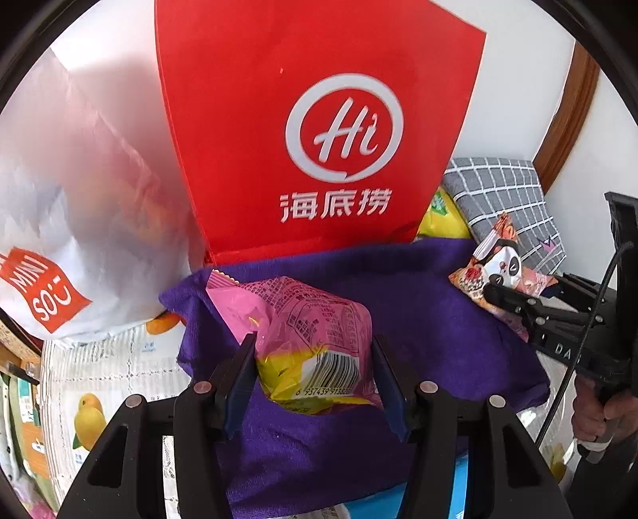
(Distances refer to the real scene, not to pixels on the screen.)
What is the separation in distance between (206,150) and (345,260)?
0.161 metres

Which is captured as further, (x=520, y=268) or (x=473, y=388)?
(x=473, y=388)

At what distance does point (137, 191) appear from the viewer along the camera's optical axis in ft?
0.480

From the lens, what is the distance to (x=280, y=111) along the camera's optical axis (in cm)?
11.9

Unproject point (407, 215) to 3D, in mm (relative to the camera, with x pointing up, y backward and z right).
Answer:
(61, -227, 93)

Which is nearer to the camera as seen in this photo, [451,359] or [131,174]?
[131,174]

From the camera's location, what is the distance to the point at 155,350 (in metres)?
0.194

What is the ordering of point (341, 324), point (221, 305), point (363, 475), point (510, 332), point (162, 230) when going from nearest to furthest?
point (341, 324) → point (221, 305) → point (363, 475) → point (162, 230) → point (510, 332)

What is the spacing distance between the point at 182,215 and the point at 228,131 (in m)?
0.118

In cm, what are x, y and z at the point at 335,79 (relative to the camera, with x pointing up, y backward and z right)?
(11.5, -10.8, 1.2)

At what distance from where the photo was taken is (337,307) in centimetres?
10.7

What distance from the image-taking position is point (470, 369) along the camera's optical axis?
20.2 cm

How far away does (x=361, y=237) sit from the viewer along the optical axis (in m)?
0.235

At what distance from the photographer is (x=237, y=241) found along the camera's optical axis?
7.94 inches

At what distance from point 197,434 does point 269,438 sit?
0.463 ft

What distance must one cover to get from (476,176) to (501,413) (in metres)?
0.354

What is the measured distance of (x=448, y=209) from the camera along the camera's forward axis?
0.277 m
